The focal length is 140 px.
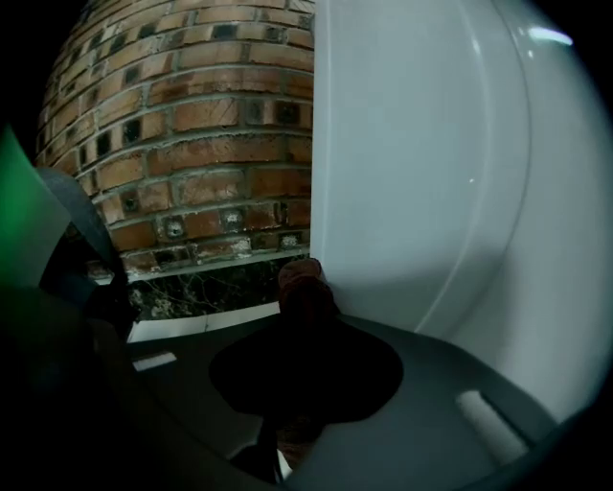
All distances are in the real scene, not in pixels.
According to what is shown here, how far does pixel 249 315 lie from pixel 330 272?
265 mm

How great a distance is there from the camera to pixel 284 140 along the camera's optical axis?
8.49 inches

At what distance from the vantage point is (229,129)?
6.99 inches

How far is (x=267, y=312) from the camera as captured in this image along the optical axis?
0.988 ft

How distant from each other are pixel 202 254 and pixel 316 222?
0.809 ft

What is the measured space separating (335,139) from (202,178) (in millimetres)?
226

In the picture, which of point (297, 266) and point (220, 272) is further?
point (220, 272)

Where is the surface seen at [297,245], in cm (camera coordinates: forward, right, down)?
(30.7, -2.3, 0.7)

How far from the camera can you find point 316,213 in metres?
0.11

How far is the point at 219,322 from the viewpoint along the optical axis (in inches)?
10.27

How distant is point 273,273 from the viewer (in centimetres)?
29.5

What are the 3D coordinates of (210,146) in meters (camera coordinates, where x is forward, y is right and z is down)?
(0.177, -0.154, -0.152)

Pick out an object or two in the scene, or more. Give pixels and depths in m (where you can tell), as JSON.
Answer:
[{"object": "white water dispenser", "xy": [420, 164]}, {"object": "brick wall", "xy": [192, 144], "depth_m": 0.164}, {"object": "dark reddish cloth", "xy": [304, 285], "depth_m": 0.087}]

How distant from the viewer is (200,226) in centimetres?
22.1

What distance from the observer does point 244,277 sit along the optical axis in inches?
10.81

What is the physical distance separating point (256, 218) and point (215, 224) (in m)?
0.07
